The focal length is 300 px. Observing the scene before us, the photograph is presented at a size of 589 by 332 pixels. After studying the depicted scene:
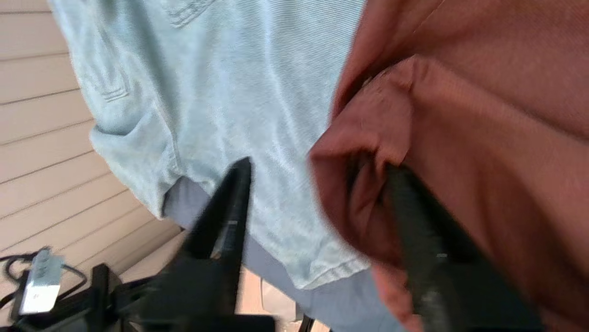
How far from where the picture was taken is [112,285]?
0.37m

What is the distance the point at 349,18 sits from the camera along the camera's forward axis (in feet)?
0.65

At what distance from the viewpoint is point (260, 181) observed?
30.8cm
